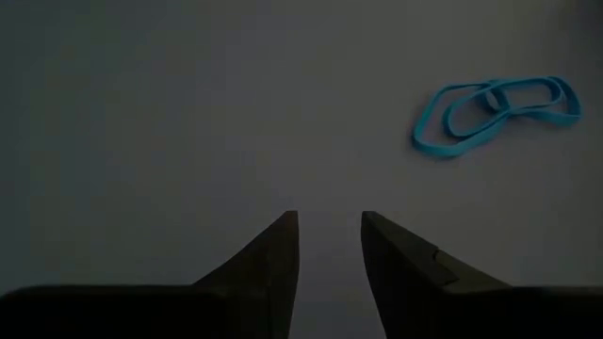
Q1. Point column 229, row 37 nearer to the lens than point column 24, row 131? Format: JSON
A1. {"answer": false}

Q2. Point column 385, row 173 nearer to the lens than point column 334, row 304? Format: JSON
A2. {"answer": false}

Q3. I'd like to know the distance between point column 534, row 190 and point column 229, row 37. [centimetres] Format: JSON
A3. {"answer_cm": 21.0}

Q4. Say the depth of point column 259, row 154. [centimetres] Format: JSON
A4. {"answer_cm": 16.7}

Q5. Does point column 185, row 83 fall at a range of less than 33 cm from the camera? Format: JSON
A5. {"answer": true}

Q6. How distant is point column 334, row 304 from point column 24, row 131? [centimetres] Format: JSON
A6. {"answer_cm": 18.0}

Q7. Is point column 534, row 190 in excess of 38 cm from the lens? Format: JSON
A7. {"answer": false}

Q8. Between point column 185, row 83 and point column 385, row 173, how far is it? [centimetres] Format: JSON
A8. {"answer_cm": 12.8}

